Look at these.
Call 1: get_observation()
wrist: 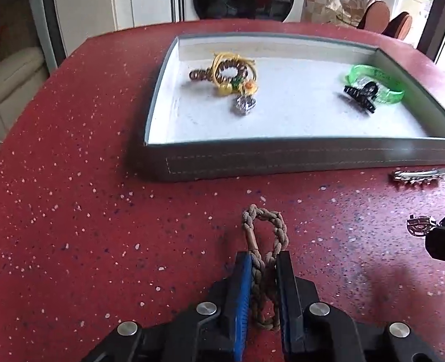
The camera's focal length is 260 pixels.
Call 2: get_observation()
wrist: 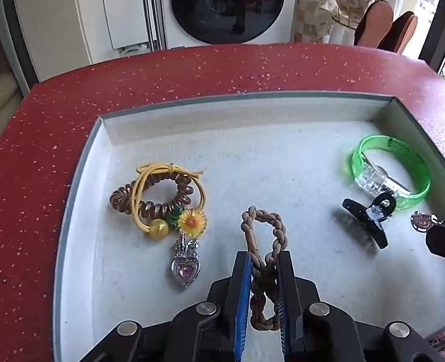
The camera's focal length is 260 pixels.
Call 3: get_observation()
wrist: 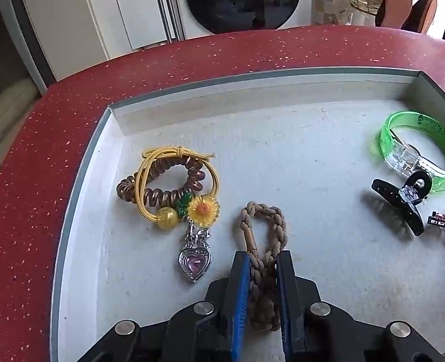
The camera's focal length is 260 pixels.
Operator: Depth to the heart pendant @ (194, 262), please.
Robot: 0.133 m.
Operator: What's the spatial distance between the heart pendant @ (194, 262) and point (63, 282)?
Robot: 0.078 m.
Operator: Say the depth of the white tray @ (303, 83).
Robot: 0.193 m.
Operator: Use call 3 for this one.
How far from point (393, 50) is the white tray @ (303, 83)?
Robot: 0.213 m.
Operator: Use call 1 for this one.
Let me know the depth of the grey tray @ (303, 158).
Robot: 0.171 m.
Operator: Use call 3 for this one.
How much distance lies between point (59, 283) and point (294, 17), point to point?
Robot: 1.281 m.
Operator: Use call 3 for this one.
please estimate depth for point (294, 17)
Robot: 1.004 m.
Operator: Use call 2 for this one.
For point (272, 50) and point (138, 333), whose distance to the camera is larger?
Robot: Point (272, 50).
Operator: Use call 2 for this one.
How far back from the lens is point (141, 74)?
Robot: 0.320 m.
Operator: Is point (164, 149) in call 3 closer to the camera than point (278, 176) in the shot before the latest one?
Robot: Yes.
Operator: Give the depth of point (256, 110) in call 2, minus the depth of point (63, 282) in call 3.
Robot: 0.106 m.
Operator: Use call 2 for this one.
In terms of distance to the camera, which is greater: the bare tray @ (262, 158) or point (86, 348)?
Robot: The bare tray @ (262, 158).
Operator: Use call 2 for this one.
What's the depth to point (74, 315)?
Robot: 0.120 m.
